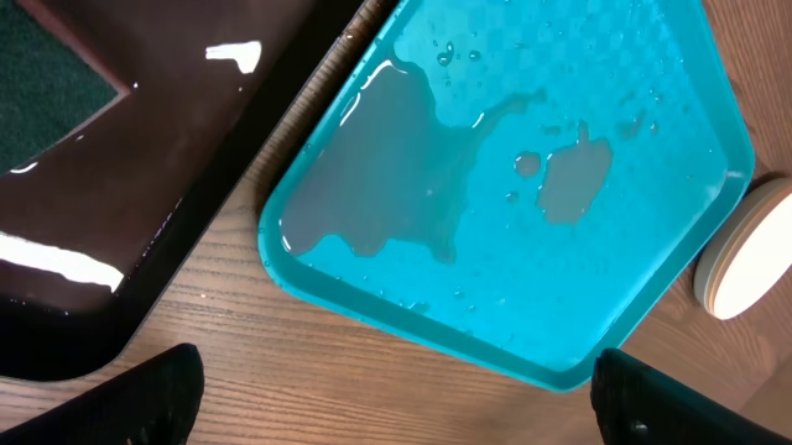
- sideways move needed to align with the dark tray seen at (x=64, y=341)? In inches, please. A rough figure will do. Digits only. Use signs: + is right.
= -6
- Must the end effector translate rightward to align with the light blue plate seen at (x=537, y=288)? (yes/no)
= Yes.
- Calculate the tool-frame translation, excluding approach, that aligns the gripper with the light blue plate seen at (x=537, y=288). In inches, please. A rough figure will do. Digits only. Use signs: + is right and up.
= 5, -5
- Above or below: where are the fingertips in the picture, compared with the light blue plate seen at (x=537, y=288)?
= Below.
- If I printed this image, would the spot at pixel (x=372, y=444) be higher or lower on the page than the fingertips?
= Lower.
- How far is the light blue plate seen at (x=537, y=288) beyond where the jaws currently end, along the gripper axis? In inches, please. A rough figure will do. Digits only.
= 9
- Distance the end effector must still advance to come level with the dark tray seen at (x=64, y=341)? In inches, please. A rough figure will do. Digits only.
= 3
